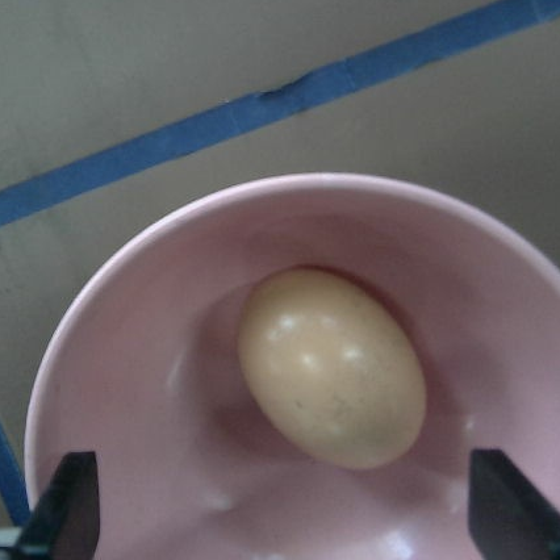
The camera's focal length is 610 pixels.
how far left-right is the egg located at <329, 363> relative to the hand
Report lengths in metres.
0.013 meters to the right
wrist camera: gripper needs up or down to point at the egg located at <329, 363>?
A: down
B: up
B
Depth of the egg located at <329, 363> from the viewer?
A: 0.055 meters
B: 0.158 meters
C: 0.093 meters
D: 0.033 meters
B
